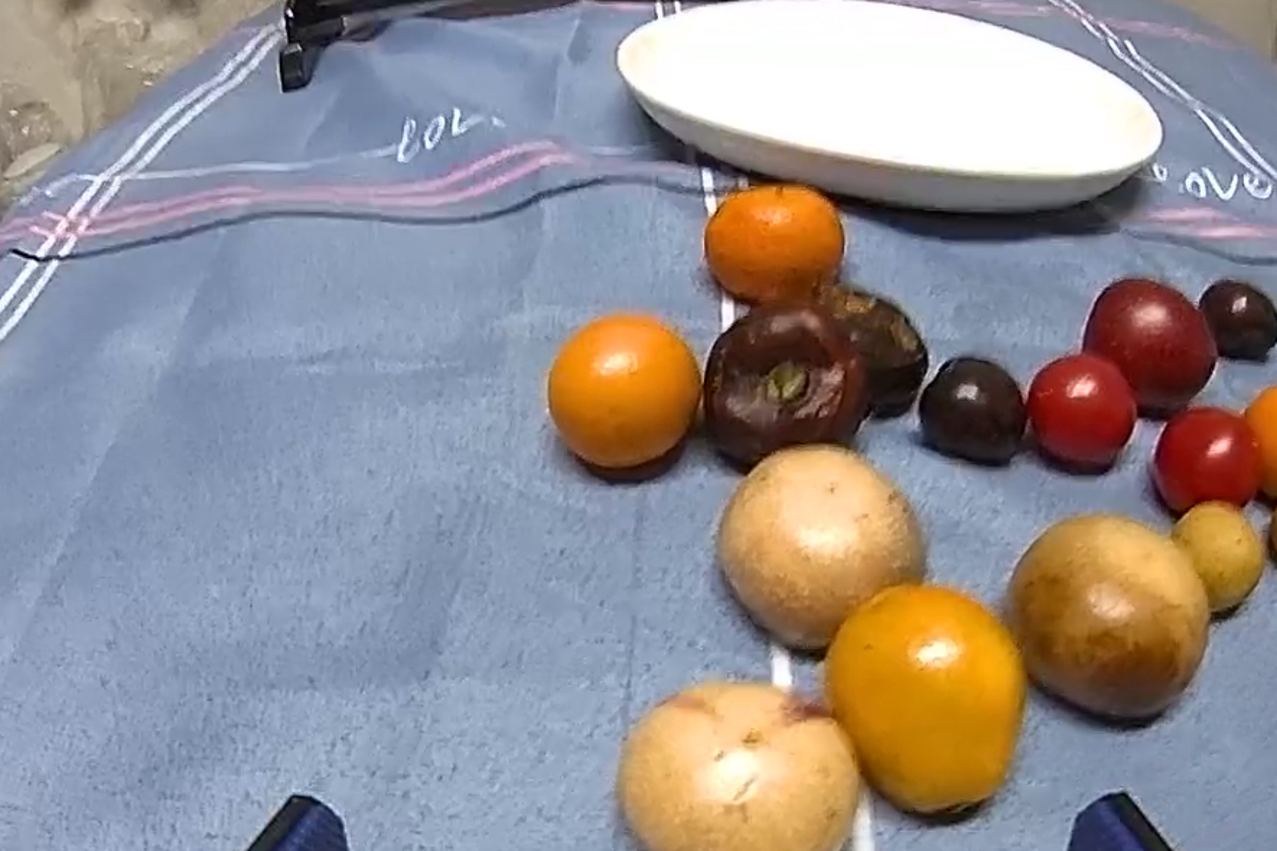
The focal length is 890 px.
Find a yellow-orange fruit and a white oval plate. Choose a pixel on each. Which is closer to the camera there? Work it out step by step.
Yellow-orange fruit: pixel (925, 697), depth ≈ 14.6 cm
White oval plate: pixel (893, 95), depth ≈ 40.5 cm
Comparison: 14.6 < 40.5
Closer: yellow-orange fruit
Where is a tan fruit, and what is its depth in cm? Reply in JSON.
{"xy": [738, 795], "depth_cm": 13.7}
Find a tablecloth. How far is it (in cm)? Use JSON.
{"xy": [201, 499], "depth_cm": 21.4}
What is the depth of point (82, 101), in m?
1.03
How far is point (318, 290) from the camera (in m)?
0.28
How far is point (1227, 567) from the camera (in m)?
0.18
